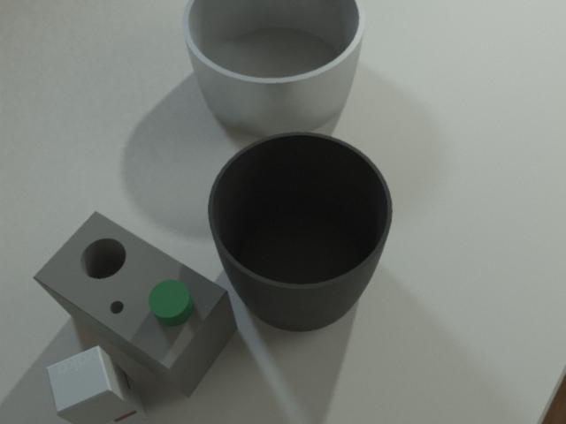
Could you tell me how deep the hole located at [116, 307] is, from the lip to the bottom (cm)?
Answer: 0.5
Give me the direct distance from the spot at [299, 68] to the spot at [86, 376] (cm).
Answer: 23.1
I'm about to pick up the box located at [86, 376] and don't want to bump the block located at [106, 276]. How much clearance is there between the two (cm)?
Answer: 0.8
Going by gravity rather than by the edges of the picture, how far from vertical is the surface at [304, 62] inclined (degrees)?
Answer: 90
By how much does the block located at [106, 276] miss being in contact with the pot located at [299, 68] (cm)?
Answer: 9.8
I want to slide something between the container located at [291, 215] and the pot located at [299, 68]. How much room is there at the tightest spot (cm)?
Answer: 4.5
